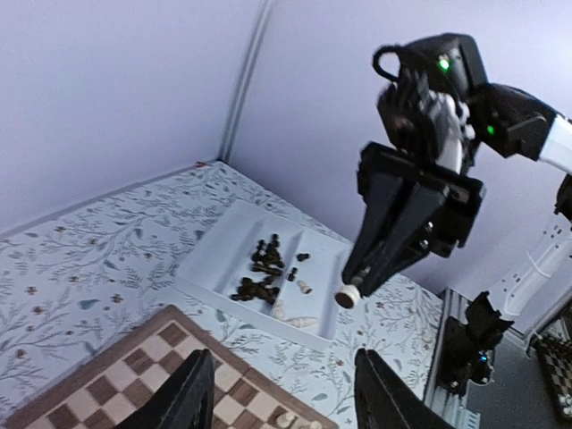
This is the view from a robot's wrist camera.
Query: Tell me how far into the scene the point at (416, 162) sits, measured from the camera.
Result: Approximately 205 millimeters.
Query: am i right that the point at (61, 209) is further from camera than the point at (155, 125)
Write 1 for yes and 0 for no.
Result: 0
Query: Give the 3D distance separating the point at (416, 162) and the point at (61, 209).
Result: My estimate is 607 millimeters.
